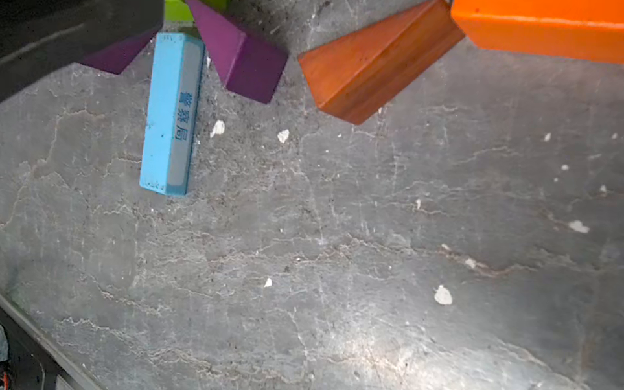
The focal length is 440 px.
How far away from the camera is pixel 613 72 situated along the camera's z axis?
13.6 cm

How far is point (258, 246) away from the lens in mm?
239

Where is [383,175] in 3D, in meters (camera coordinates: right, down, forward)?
(0.032, -0.007, 0.192)

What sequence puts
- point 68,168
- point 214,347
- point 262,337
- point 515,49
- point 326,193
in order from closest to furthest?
point 515,49, point 326,193, point 262,337, point 214,347, point 68,168

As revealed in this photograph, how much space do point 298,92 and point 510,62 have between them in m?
0.10

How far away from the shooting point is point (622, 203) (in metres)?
0.13

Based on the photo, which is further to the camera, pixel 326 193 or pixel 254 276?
pixel 254 276

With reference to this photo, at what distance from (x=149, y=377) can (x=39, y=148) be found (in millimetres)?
234

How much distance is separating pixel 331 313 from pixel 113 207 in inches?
8.09

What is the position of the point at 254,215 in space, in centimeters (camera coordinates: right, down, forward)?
(-3.0, 1.2, 24.2)

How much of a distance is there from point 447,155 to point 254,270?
121mm

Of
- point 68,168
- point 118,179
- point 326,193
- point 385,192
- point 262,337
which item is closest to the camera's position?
point 385,192

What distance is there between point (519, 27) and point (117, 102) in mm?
288

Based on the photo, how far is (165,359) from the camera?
289mm

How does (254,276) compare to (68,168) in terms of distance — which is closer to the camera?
(254,276)

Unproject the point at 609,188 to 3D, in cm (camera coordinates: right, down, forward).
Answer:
(9.9, -0.2, 13.4)

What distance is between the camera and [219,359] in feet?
0.84

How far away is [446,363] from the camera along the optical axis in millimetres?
166

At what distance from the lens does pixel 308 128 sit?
22.2cm

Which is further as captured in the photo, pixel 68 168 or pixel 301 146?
pixel 68 168

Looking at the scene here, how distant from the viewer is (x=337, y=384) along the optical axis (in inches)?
7.84

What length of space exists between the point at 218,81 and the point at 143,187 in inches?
3.03

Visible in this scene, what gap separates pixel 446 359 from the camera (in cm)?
16.5
